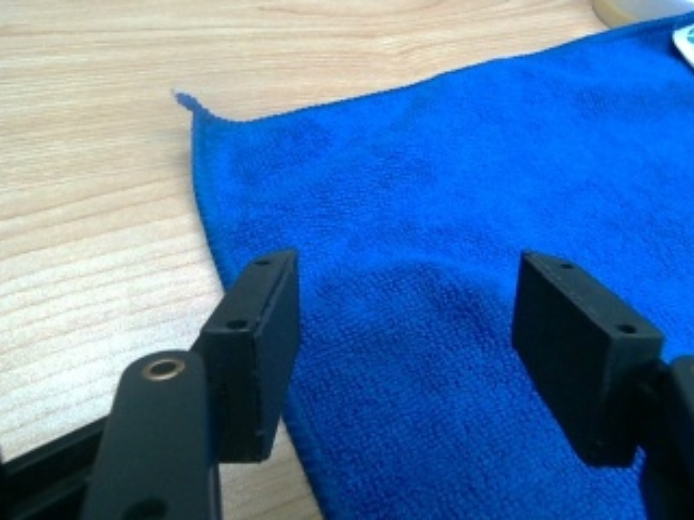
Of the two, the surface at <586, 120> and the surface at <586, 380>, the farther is the surface at <586, 120>.
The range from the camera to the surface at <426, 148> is 18.0 centimeters.
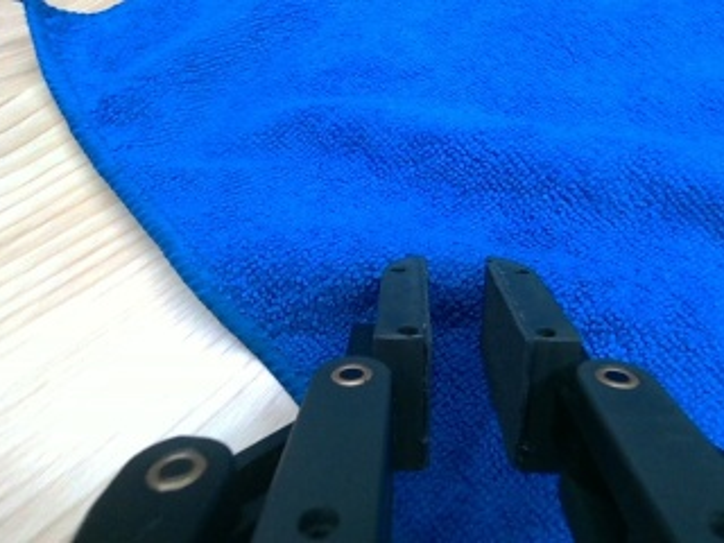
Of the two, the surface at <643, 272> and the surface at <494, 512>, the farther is the surface at <643, 272>.
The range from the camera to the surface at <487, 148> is 13.1 centimeters.
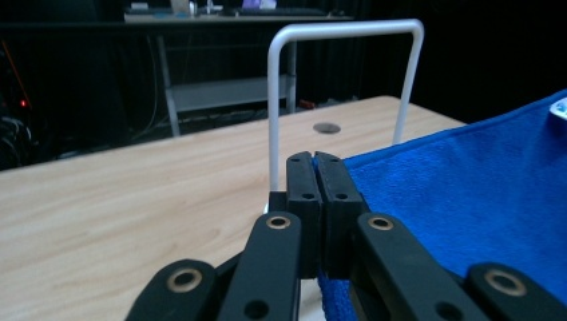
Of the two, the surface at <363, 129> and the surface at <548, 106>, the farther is the surface at <363, 129>.
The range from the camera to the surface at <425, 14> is 130.3 centimeters.
